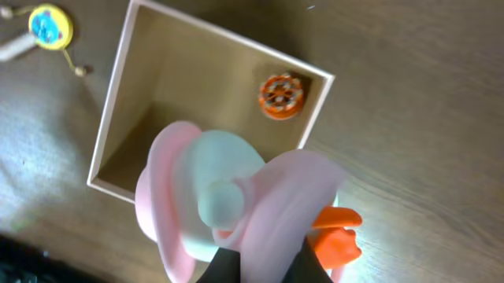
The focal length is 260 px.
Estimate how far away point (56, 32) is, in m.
0.317
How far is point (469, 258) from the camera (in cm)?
36.4
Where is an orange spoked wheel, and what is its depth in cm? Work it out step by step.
Location: (280, 95)
Endpoints: (259, 97), (303, 97)
Span in the image = 303 − 259 = 44 px
Physical span ≈ 5.1 cm
Depth = focal length × physical span / span in the image = 260 × 5.1 / 44 = 30.1 cm
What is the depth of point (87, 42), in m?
0.326
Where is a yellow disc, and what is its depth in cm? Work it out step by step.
Location: (50, 24)
Endpoints: (36, 36), (68, 17)
Span in the image = √((68 − 36)² + (36 − 17)²) = 37 px
Physical span ≈ 4.8 cm
Depth = focal length × physical span / span in the image = 260 × 4.8 / 37 = 33.7 cm
